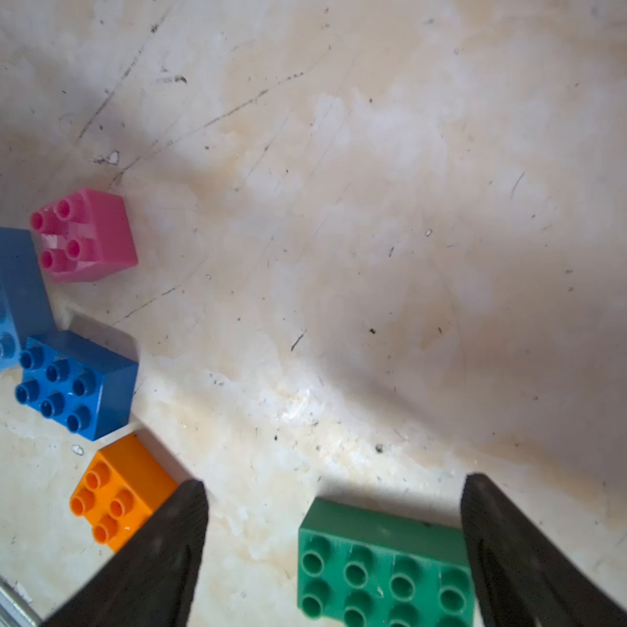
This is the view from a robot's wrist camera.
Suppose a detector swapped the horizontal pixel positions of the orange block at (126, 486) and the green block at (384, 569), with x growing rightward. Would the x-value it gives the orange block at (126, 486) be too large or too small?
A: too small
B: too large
B

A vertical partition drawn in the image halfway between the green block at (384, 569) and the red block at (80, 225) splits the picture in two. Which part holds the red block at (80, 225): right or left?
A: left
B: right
A

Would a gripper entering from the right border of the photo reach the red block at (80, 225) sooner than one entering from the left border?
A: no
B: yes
A

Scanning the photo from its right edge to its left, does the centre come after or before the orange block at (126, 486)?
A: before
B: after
A

